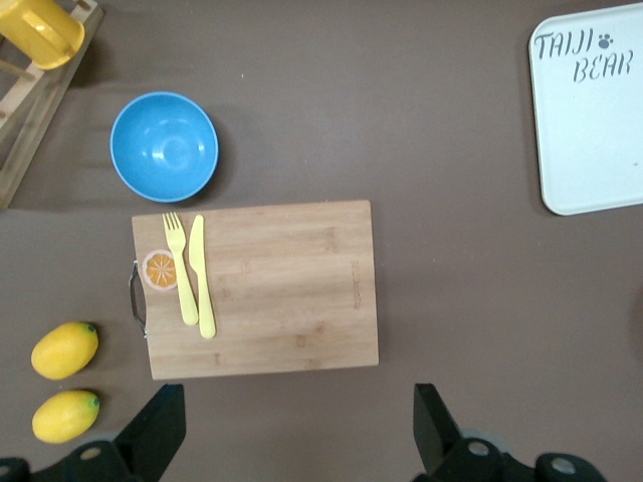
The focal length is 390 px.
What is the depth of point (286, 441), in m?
0.58
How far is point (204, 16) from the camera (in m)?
0.52
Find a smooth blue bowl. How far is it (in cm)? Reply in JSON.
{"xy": [164, 145], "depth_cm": 51.8}
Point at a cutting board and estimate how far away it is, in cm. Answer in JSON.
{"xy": [291, 270], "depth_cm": 54.1}
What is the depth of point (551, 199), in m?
0.54
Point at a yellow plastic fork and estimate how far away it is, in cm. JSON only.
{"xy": [175, 235], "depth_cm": 52.8}
